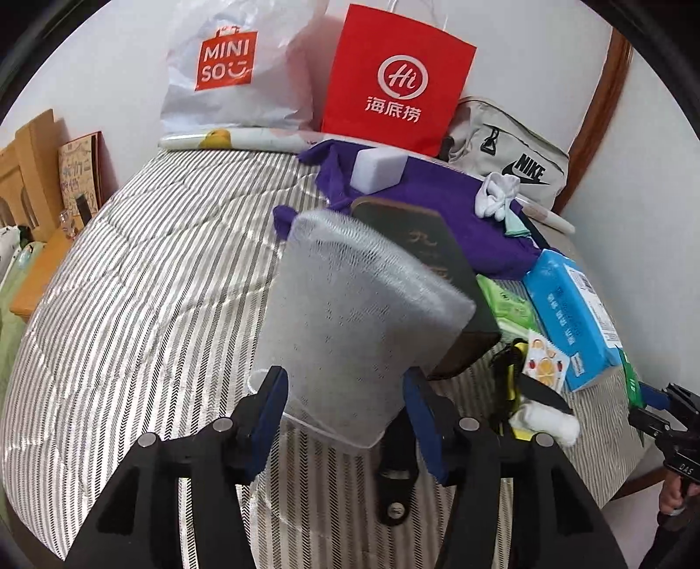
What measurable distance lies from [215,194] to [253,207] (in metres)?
0.06

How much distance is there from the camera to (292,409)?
0.14 metres

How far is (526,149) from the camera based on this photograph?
39.2cm

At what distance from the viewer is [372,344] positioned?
111mm

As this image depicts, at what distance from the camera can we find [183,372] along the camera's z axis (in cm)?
14.1

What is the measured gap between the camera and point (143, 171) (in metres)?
0.27

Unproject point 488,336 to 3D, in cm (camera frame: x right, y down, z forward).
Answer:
(8.0, 1.8, 13.4)

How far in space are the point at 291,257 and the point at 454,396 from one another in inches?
5.79

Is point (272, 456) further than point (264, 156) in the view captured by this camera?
No

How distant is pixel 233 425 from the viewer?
0.07 meters

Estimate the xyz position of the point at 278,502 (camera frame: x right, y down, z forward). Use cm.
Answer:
(-3.5, 10.5, 11.1)

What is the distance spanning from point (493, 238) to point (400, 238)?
0.789 ft

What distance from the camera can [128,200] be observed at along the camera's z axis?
0.743ft

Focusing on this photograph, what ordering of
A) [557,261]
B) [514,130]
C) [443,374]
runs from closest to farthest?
[443,374] < [557,261] < [514,130]

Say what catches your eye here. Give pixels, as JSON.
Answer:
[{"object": "mesh pouch", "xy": [350, 324]}]

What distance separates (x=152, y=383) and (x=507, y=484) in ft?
0.82

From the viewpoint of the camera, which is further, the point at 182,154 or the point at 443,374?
the point at 182,154

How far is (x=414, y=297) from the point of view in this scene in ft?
0.33
